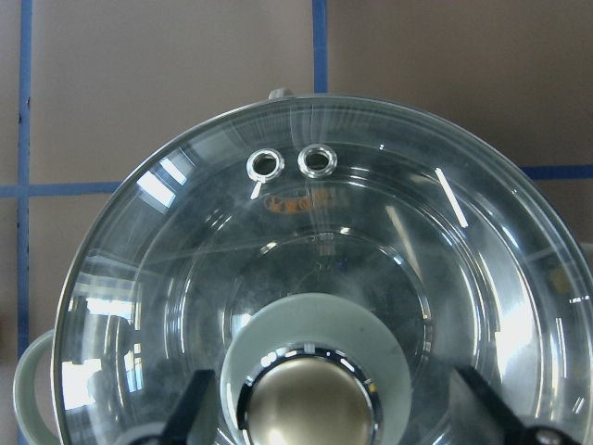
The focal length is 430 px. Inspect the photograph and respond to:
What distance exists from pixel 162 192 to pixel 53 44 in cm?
24.4

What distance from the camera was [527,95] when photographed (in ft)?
1.03

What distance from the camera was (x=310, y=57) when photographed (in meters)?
0.33

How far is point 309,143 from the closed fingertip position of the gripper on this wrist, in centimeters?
10.5

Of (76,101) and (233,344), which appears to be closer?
(233,344)

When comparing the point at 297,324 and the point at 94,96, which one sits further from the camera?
the point at 94,96

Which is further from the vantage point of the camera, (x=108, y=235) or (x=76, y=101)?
(x=76, y=101)

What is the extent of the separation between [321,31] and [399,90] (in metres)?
0.07

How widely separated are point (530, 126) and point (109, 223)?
0.946 feet

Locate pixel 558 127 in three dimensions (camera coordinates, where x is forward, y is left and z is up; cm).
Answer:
(31.0, -18.6, 6.7)

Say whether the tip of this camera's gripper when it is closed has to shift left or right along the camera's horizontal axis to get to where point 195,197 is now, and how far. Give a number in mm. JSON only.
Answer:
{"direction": "left", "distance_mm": 63}

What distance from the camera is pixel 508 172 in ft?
0.58

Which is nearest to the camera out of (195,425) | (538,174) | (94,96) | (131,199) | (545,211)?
(195,425)

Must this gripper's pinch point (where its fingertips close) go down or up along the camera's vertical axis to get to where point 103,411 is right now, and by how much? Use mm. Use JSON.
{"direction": "down", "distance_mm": 28}

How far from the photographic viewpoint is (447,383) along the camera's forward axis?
0.21 m

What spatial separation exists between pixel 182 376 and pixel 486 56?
30.1cm

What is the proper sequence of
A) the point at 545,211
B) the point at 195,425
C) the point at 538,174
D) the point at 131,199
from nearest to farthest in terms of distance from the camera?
the point at 195,425 < the point at 545,211 < the point at 131,199 < the point at 538,174

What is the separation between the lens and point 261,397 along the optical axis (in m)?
0.13

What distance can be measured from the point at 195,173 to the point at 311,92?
0.16m

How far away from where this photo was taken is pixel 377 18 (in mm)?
326

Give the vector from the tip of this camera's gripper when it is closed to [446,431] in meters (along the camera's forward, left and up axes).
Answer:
(0.052, -0.060, -0.045)

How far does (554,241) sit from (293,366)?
119 mm

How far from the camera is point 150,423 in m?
0.21

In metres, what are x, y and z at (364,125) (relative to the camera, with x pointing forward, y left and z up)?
(0.191, -0.028, 0.042)

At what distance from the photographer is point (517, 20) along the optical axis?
31.6 centimetres

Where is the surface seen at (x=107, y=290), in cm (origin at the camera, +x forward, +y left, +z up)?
(20.0, 9.1, -3.3)

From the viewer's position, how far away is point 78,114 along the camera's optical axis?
345 mm
